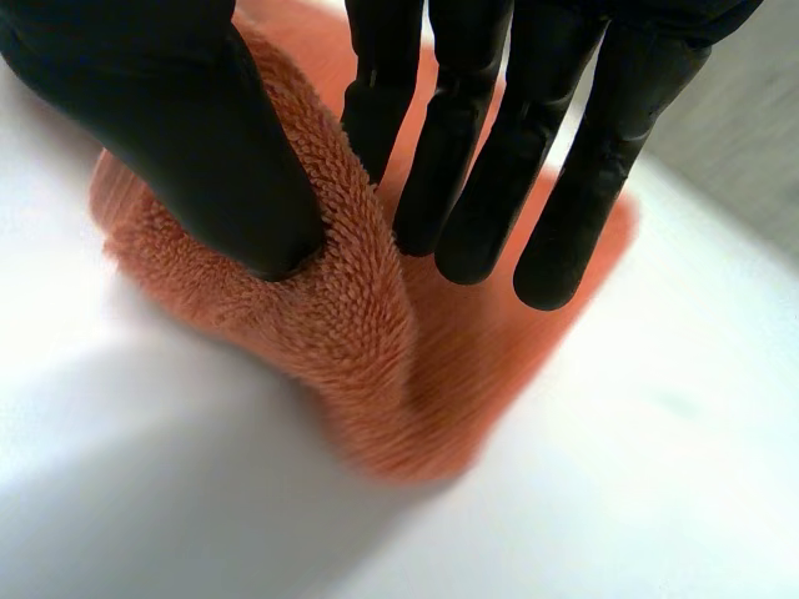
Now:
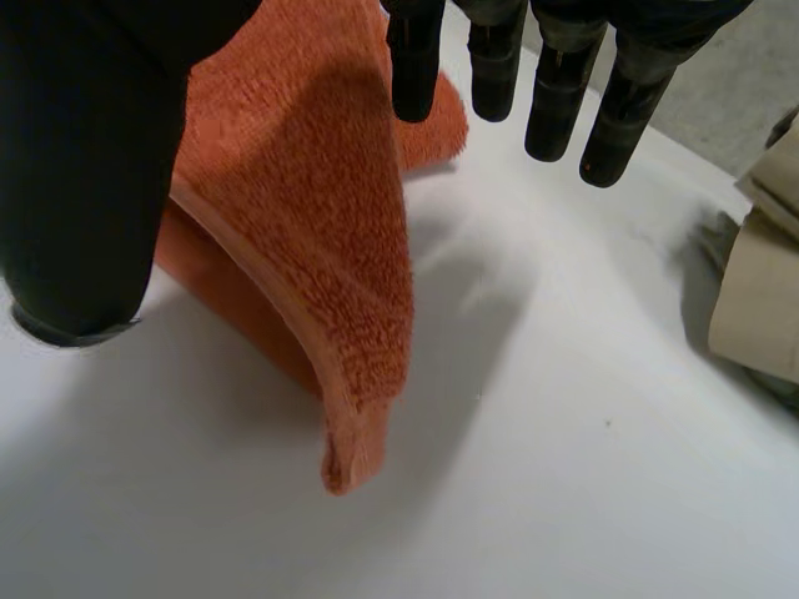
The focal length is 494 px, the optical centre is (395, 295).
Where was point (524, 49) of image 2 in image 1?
[771, 253]
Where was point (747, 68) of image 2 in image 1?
out of view
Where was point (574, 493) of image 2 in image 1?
out of view
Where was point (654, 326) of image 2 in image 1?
out of view
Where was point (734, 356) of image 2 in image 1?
out of view
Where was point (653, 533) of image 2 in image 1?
out of view
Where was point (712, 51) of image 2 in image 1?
out of view
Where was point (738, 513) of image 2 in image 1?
out of view
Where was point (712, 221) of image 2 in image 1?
out of view
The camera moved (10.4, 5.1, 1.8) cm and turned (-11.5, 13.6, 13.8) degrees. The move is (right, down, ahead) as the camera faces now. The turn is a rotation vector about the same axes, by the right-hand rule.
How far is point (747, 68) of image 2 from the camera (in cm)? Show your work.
In image 1: out of view, so can't triangulate
Depth: about 56.1 cm
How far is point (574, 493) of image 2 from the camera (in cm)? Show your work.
In image 1: out of view, so can't triangulate
Depth: about 15.5 cm
